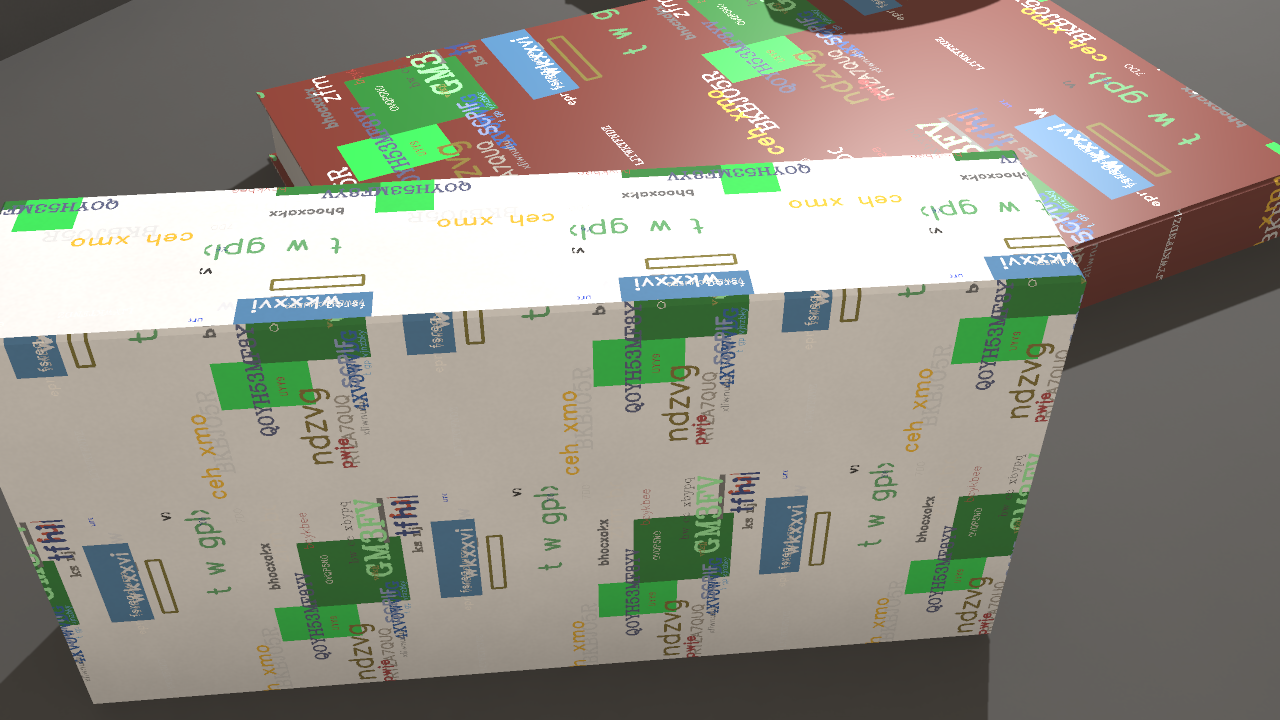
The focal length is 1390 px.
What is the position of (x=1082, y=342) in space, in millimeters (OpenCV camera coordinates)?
(111, -4, 348)

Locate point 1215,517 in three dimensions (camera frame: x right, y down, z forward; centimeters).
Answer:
(12.6, 3.4, 30.4)

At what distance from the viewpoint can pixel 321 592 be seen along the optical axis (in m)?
0.25

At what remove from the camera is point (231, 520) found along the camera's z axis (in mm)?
236

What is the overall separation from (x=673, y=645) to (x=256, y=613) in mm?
79

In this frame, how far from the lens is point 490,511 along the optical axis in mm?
241

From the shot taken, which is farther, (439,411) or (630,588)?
(630,588)

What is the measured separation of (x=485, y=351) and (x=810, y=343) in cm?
5.2

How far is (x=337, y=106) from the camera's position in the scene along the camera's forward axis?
39.0 cm

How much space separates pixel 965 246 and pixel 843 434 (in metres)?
0.04

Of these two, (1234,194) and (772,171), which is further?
(1234,194)

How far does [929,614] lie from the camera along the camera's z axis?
27.3cm

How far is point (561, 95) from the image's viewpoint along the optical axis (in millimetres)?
395

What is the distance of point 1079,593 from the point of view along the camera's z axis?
0.945 feet

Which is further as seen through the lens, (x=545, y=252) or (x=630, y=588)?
(x=630, y=588)

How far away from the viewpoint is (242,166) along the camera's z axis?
40.7cm

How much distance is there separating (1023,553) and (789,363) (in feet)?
0.33

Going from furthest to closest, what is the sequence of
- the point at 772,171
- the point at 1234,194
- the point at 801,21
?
the point at 801,21 → the point at 1234,194 → the point at 772,171

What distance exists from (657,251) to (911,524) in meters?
0.07

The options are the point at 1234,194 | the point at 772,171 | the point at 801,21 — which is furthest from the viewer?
the point at 801,21

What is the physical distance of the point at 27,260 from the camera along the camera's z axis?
222mm

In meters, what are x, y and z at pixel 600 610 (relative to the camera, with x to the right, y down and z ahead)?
(-0.007, 0.047, 0.262)

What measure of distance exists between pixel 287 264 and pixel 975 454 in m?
0.12
